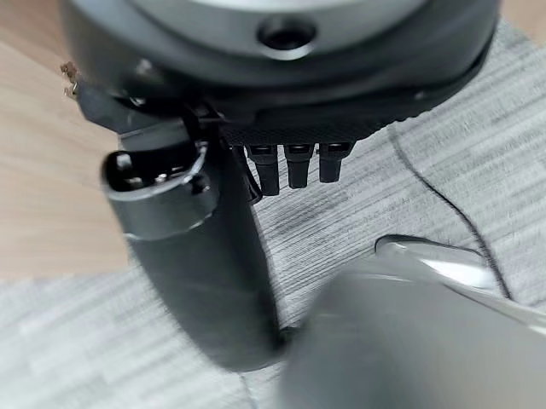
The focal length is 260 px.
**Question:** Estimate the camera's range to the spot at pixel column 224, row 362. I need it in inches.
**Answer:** 4.0in or so.

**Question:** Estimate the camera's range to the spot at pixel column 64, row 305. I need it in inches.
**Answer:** 30.2in or so.

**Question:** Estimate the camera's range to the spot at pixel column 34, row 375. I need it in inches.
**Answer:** 30.7in or so.

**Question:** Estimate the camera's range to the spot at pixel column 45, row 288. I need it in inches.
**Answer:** 31.2in or so.

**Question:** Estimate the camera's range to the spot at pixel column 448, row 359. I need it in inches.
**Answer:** 5.0in or so.

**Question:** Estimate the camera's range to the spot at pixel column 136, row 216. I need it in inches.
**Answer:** 2.5in or so.

